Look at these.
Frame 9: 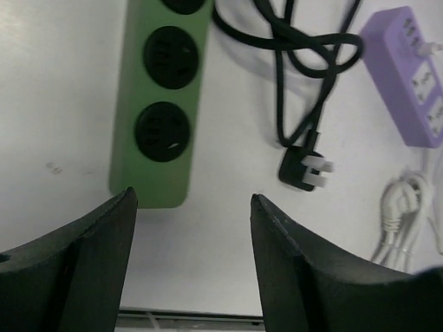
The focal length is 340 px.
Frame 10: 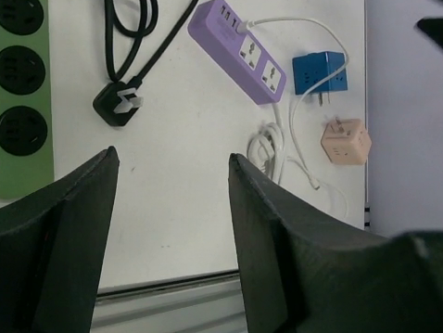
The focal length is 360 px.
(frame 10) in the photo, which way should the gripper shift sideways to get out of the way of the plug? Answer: right
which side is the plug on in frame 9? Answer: right
